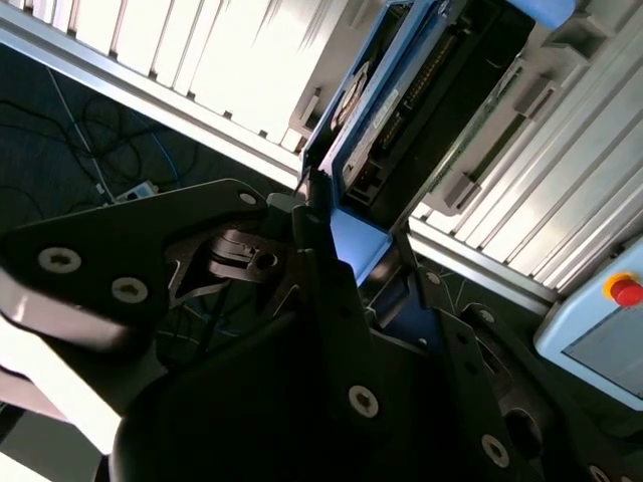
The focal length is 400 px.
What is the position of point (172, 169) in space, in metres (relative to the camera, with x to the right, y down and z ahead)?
(-0.481, -0.228, 1.291)

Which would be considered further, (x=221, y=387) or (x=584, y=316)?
(x=584, y=316)

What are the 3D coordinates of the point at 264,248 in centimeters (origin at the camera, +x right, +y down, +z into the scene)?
(-1.5, 0.3, 10.9)

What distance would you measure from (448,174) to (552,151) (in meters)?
0.108

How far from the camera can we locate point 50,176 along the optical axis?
4.309 ft

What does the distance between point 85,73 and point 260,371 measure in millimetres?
422

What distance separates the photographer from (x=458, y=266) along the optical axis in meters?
0.475

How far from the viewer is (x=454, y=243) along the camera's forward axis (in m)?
0.461

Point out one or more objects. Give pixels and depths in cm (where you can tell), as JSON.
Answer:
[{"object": "red button", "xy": [623, 292], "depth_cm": 42.3}, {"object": "disk", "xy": [387, 100]}]

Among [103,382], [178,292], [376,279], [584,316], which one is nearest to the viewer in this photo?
[103,382]

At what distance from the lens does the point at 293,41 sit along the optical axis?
1.198 ft

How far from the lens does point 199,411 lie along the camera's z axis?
0.059m

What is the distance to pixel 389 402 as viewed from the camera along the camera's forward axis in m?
0.067

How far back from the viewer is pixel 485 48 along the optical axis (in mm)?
115

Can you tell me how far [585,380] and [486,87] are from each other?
1.771 feet

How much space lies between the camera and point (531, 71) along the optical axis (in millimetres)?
363

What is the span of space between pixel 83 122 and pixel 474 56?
54.96 inches

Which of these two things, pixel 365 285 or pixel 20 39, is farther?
pixel 20 39
